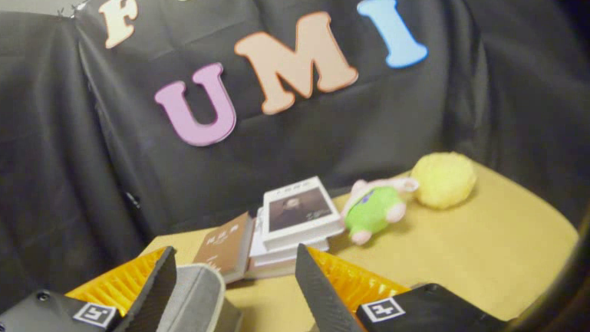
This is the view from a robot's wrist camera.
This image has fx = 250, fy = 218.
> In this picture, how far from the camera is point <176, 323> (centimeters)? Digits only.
22.3
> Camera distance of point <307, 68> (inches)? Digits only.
31.5
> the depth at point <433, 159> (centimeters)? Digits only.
62.4
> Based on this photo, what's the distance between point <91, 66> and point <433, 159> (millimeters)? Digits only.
1419
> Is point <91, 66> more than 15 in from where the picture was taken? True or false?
true
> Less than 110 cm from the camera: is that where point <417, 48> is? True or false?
true
